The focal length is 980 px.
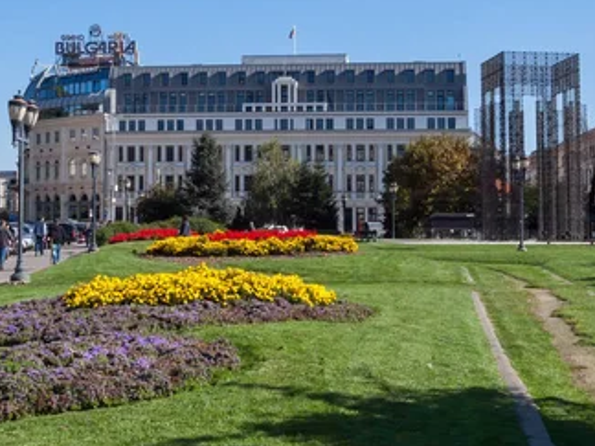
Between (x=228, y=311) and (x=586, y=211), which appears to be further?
(x=586, y=211)

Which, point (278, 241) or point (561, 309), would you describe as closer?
point (561, 309)

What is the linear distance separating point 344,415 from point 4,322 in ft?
22.7

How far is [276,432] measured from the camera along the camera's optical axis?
736 cm

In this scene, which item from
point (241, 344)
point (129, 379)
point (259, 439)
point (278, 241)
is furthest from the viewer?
point (278, 241)

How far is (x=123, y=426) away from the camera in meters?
7.57

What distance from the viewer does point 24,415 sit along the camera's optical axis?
8.26m

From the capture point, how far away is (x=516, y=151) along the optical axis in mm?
62979

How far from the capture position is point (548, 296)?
22.2m

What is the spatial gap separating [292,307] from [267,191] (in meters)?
61.4

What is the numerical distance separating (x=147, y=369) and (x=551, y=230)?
5563cm

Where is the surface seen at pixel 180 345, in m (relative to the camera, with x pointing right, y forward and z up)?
(-1.26, 10.61, -1.33)

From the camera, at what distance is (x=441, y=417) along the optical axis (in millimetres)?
8220

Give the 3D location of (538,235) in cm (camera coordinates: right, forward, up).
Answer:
(1527, 6216, -82)

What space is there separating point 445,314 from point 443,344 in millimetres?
3598

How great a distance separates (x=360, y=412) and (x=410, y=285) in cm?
1553

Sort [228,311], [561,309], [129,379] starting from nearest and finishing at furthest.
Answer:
1. [129,379]
2. [228,311]
3. [561,309]

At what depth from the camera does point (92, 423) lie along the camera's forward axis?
7.77 m

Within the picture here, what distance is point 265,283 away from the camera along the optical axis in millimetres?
15564

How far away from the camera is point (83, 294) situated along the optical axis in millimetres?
15014

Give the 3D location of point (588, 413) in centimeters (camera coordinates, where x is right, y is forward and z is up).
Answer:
(276, 930, -181)

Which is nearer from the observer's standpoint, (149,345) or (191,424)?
(191,424)

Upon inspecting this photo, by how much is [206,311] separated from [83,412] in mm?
5624
